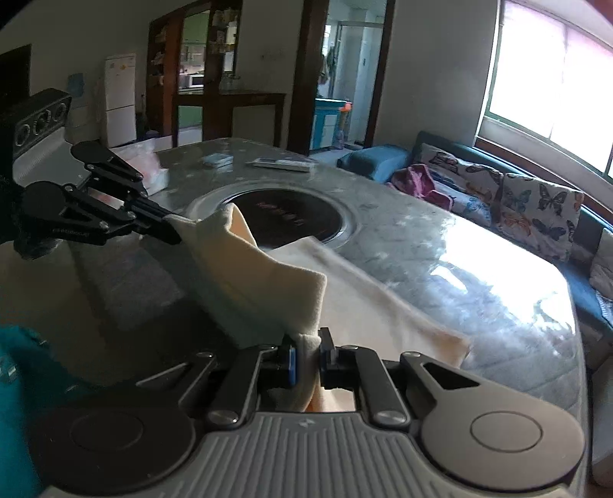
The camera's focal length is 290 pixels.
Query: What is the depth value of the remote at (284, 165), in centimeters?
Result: roughly 72.0 centimeters
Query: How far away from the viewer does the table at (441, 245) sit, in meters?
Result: roughly 0.503 meters
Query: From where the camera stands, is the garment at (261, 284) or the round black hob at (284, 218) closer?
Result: the garment
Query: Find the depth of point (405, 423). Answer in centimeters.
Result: roughly 5.3 centimeters
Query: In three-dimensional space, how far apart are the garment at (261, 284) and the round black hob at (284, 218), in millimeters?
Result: roughly 379 millimeters
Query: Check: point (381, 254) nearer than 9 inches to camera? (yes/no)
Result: no
